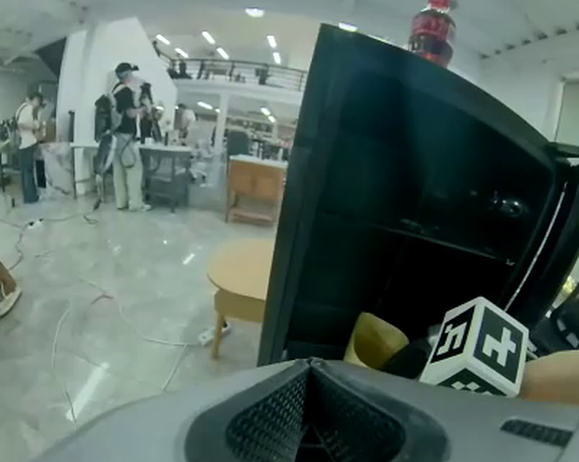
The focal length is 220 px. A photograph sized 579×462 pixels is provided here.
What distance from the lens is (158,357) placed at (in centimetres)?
84.0

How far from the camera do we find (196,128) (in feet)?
9.519

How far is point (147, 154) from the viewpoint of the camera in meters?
2.347

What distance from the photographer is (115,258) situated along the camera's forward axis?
1.443 metres

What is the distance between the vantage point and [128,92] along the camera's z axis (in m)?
1.906

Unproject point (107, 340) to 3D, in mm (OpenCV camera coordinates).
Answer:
(-926, 527, 829)

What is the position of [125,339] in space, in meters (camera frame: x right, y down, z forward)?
(-0.838, 0.528, 0.875)

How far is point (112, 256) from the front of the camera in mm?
1466

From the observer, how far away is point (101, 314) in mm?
955

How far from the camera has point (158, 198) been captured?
263.2 centimetres

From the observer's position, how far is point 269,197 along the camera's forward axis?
2.424m
